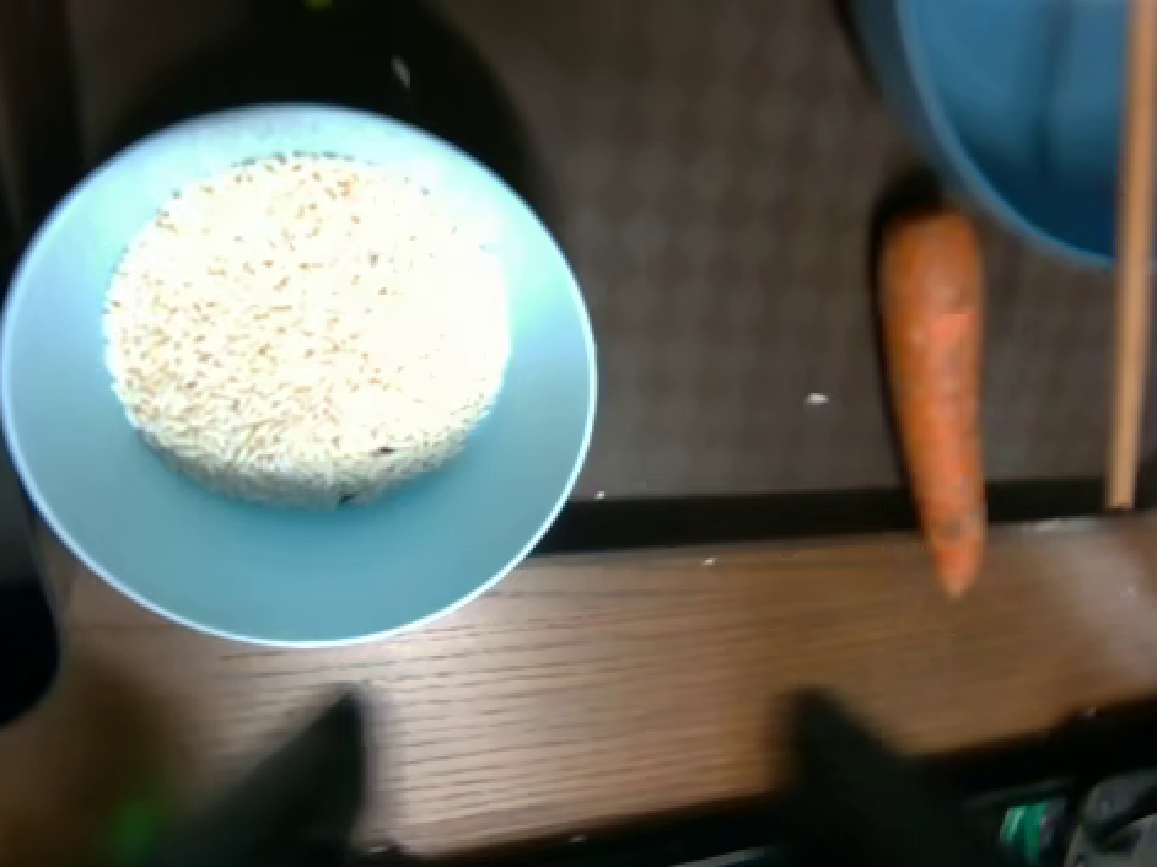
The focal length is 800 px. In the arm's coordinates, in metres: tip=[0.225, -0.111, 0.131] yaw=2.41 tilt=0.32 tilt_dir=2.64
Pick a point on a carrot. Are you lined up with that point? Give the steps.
Carrot: pixel (929, 261)
Going straight down, the gripper lands at: (418, 393)
Offset right in the image ≈ 0.144 m
Offset up in the image ≈ 0.031 m
Image right, in the arm's axes = (cos(yaw), sin(yaw)) = (cos(2.41), sin(2.41)) = (-0.744, 0.668)
Image up, in the arm's axes = (-sin(yaw), cos(yaw)) = (-0.668, -0.744)
Move = offset right · image right + offset up · image up = 0.144 · (-0.744, 0.668) + 0.031 · (-0.668, -0.744) = (-0.128, 0.073) m
New position = tip + move = (0.225, -0.111) + (-0.128, 0.073) = (0.097, -0.038) m
Length of the move = √((-0.128)² + 0.073²) = 0.147 m
Lined up (within 0.02 m)? 0.147 ≥ 0.02, so no
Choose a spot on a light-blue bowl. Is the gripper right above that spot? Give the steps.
Light-blue bowl: pixel (264, 575)
Going straight down, the gripper lands at: (418, 393)
Offset right in the image ≈ -0.043 m
Offset up in the image ≈ -0.037 m
Image right, in the arm's axes = (cos(yaw), sin(yaw)) = (cos(2.41), sin(2.41)) = (-0.744, 0.668)
Image up, in the arm's axes = (-sin(yaw), cos(yaw)) = (-0.668, -0.744)
Move = offset right · image right + offset up · image up = -0.043 · (-0.744, 0.668) + (-0.037) · (-0.668, -0.744) = (0.057, -0.001) m
New position = tip + move = (0.225, -0.111) + (0.057, -0.001) = (0.282, -0.112) m
Length of the move = √(0.057² + (-0.001)²) = 0.057 m
Lined up (within 0.02 m)? 0.057 ≥ 0.02, so no
